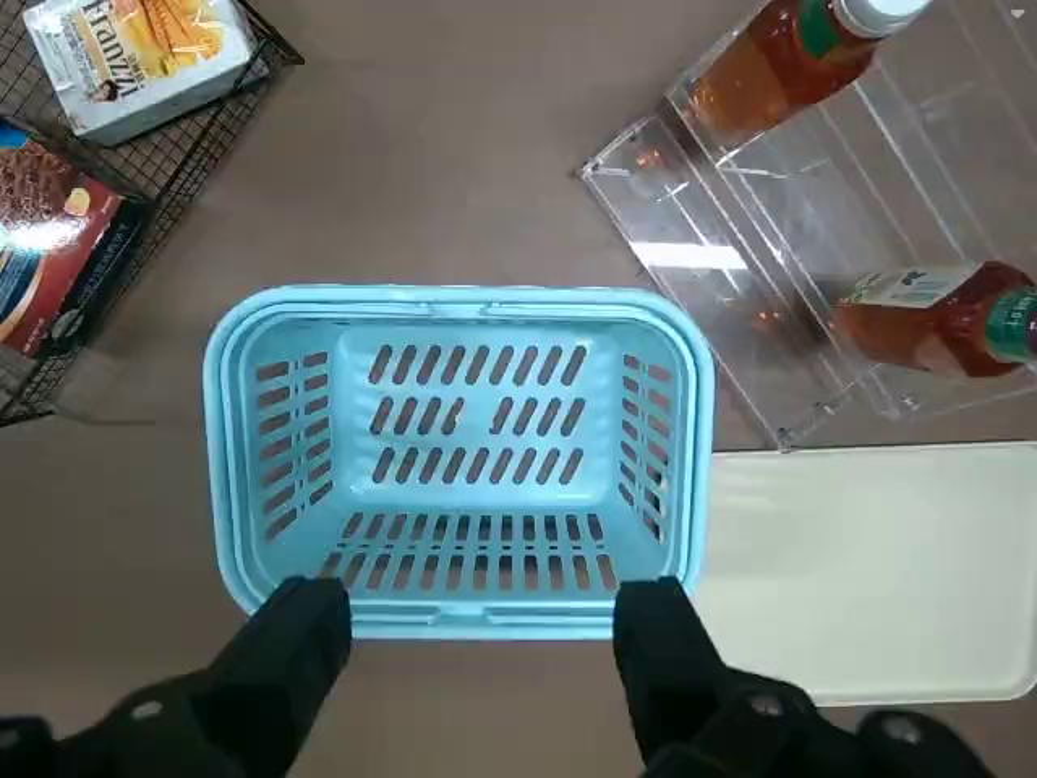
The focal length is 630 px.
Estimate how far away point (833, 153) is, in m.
0.545
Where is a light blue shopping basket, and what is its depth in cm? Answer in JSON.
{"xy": [483, 457], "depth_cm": 58.5}
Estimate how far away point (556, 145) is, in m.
0.541
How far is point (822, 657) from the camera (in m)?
0.622
